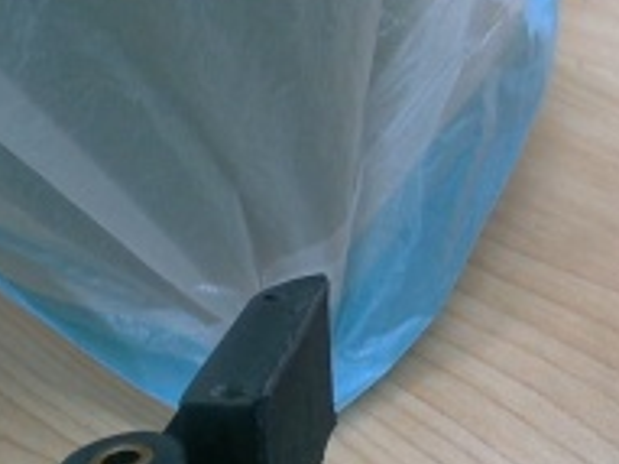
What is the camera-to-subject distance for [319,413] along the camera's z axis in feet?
0.318

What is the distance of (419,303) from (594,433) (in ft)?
0.183

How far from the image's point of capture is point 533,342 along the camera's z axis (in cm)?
17.5

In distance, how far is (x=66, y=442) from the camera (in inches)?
7.40

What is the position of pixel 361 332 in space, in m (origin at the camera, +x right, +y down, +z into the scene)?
(0.014, 0.026, 0.182)

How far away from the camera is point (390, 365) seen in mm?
178

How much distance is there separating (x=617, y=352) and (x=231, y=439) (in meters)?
0.128

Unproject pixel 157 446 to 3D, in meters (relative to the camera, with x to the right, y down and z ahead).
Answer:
(-0.014, 0.020, 0.069)

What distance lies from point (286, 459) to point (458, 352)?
0.360 ft

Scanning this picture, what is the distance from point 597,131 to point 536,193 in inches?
1.53

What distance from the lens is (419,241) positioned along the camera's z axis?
0.603 ft

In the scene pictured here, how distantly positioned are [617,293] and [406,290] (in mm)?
58

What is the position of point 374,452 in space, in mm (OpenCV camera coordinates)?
(15, 52, 163)

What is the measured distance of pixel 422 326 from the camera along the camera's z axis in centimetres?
18.4

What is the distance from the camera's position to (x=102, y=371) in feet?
0.668

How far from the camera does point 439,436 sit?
0.162 m

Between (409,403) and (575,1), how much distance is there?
0.219 metres

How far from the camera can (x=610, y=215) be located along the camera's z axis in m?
0.203
